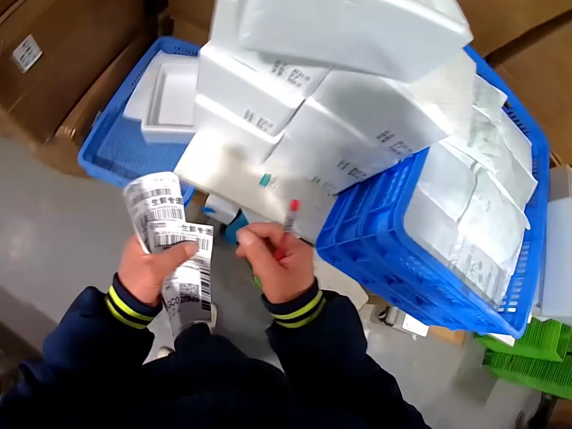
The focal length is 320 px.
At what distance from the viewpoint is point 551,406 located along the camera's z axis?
153.9cm

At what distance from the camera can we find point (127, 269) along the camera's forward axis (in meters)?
0.293

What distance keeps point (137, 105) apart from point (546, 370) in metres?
2.297

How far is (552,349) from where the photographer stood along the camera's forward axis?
3.563ft

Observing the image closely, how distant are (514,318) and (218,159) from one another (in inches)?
27.18

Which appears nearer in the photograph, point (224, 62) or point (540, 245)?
point (224, 62)

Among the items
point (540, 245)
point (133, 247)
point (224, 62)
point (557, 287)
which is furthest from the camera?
point (540, 245)

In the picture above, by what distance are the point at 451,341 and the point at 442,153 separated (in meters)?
1.431

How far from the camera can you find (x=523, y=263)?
0.554 meters

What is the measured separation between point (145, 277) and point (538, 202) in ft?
2.733

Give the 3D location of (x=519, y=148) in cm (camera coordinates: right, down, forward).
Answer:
(58.4, -19.4, 62.8)

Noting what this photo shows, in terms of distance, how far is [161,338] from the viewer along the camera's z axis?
1.173m

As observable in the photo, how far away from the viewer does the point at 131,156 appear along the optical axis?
99.3 centimetres

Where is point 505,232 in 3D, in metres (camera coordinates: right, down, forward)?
(0.454, 0.020, 0.541)

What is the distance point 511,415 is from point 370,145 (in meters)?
2.462

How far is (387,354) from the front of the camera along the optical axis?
1.519 m

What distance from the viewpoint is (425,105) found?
0.371m

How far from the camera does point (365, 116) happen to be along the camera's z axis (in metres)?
0.441

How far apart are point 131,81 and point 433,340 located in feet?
6.234

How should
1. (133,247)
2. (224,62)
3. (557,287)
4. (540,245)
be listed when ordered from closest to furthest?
(133,247)
(224,62)
(557,287)
(540,245)

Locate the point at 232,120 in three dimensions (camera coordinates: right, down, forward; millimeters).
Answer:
(-98, -176, 562)

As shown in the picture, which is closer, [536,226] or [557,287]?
[557,287]
